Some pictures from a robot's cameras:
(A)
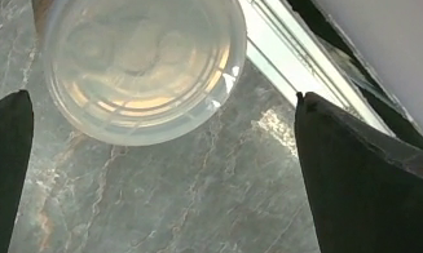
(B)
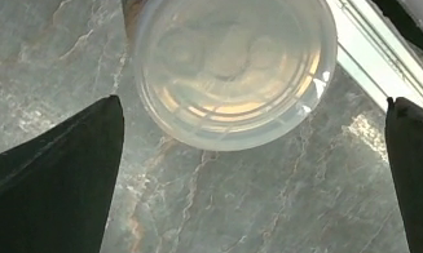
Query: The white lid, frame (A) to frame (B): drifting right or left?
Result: right
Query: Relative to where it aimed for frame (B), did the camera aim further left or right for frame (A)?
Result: right
